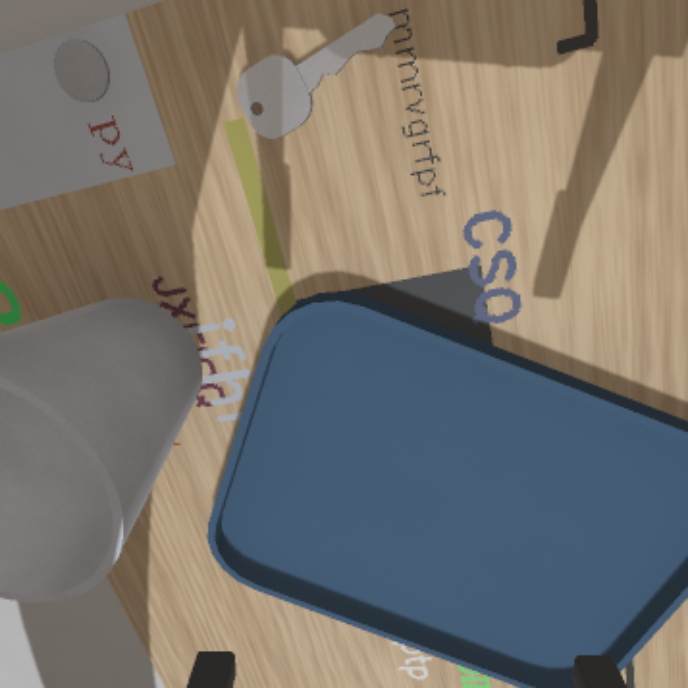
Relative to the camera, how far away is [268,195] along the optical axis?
0.661 ft

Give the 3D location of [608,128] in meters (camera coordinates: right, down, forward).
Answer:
(0.082, -0.066, 0.177)

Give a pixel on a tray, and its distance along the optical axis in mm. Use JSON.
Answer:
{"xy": [469, 496], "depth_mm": 233}

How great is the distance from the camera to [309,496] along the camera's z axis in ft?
0.805

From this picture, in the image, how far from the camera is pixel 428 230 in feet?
0.648

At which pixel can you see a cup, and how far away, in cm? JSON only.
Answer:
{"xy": [10, 461], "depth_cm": 20.2}

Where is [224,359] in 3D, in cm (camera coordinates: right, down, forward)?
(-4.8, 0.7, 22.9)

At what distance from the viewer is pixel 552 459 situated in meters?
0.221

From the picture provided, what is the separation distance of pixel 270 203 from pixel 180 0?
6.6 centimetres

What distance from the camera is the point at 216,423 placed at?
0.792 feet

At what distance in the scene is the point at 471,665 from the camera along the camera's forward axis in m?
0.259

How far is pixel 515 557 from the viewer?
24.2cm

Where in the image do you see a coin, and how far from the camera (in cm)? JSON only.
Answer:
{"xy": [81, 70], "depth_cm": 19.3}

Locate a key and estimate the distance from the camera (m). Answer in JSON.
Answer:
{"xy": [297, 83], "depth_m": 0.183}

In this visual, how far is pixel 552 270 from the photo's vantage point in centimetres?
19.6
